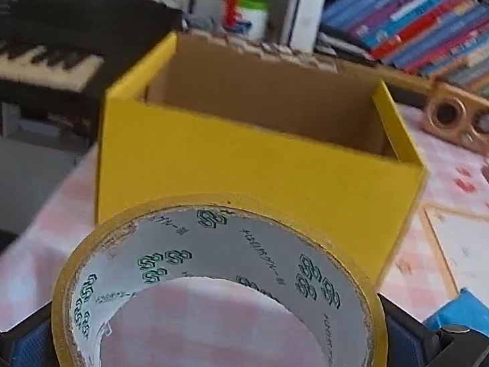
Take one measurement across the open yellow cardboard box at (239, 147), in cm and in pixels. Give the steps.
True size ≈ 24.0 cm
Opposite edges: (100, 110), (419, 196)
Size in pixels = √((419 - 100)² + (196 - 110)²) = 330 px
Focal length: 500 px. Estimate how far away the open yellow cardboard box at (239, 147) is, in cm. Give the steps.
Distance from the camera = focal length · true size / size in pixels = 500 · 24.0 / 330 = 36.4 cm
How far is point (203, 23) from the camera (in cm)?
98.8
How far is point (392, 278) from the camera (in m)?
0.419
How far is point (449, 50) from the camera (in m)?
0.898
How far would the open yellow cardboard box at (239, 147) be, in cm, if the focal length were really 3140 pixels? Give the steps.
Distance from the camera = focal length · true size / size in pixels = 3140 · 24.0 / 330 = 228.4 cm
